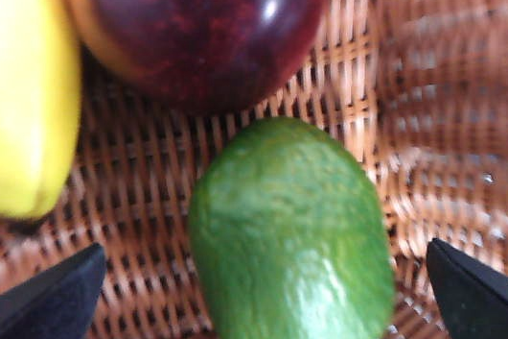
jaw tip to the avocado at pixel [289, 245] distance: 24mm.
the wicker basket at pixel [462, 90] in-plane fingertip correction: 62mm to the right, then 39mm up.
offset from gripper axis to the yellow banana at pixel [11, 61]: 63mm to the left, then 54mm up.
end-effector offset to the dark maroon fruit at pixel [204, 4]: 15mm to the left, then 67mm up, then 5mm back.
